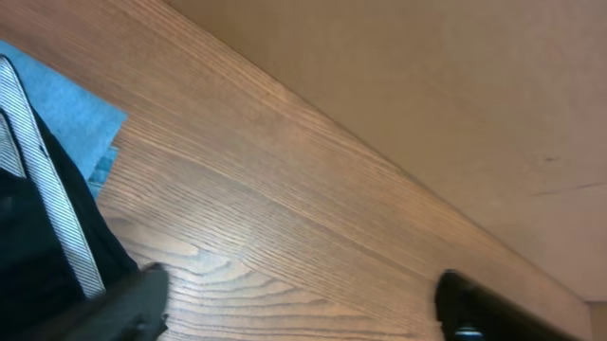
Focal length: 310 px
The sideways correction needed to align the end effector with the grey woven strip at (x=15, y=95) is 21 centimeters to the left.
The grey woven strip at (x=15, y=95) lies ahead of the gripper tips, along the gripper axis, by 15 centimeters.
